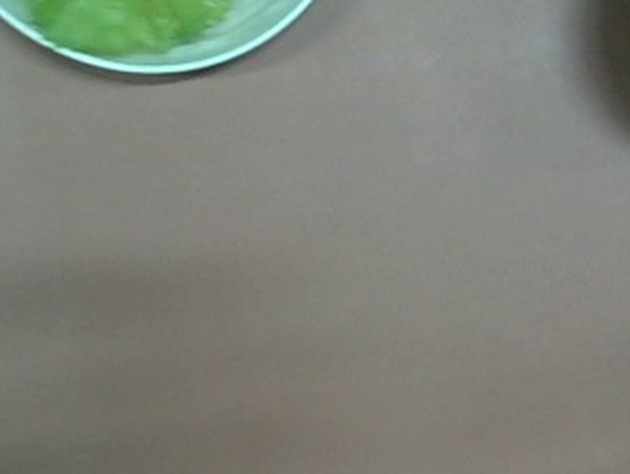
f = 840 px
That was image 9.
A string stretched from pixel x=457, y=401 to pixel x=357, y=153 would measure 0.14 m.
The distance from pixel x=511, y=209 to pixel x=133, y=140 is 0.20 m.
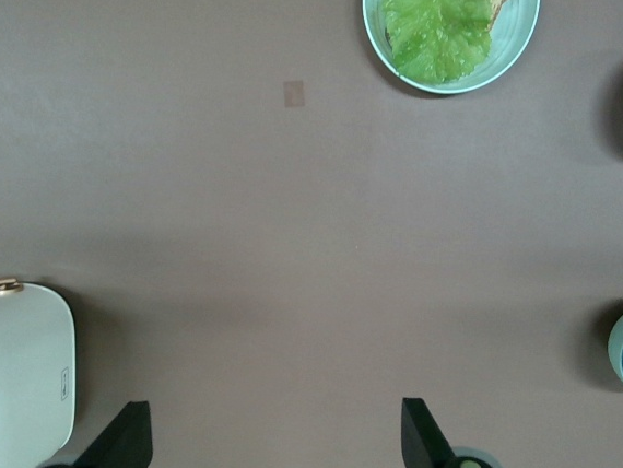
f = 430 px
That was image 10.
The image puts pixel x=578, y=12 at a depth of 0.50 m.
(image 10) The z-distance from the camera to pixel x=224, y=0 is 0.49 m.
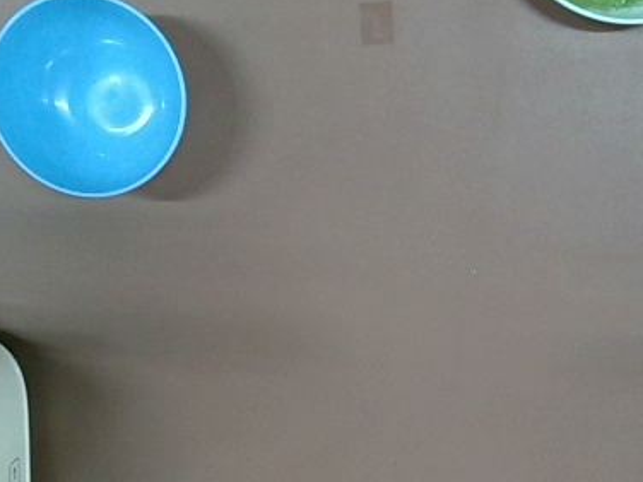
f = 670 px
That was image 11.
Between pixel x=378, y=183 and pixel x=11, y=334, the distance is 0.32 m.
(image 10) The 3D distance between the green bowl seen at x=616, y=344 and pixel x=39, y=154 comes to 0.75 m.
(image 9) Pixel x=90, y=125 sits 0.43 m from the camera.
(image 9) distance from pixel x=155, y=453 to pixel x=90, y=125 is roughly 0.17 m
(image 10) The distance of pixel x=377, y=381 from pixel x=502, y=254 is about 0.23 m.
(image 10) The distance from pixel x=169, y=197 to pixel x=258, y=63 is 0.19 m.
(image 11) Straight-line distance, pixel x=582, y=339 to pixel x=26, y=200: 0.45 m.
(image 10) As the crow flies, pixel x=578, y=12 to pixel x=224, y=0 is 0.41 m.
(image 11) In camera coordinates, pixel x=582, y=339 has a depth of 0.52 m.
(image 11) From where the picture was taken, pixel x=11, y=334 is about 0.55 m away.
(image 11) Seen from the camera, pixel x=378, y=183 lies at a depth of 0.51 m.
